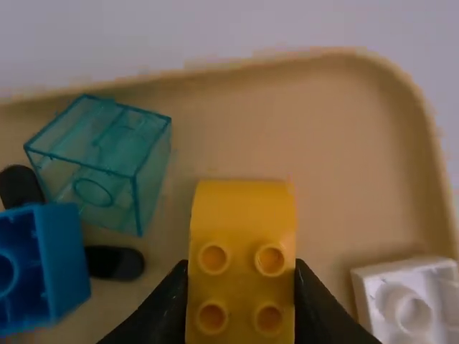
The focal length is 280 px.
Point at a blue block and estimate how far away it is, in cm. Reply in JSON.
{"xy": [44, 269], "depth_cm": 7.5}
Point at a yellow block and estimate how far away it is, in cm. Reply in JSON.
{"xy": [241, 265], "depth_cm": 8.3}
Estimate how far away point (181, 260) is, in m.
0.095
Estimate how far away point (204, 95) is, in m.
0.106
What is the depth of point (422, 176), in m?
0.102
